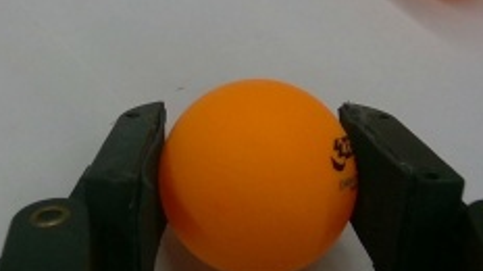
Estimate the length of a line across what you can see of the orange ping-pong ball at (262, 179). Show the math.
Physical size ≈ 3.3 cm
Endpoints: (159, 179), (354, 179)
Size in the image = 354 - 159 = 195 px
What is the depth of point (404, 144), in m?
0.076
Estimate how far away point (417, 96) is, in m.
0.141
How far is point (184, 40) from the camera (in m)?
0.144
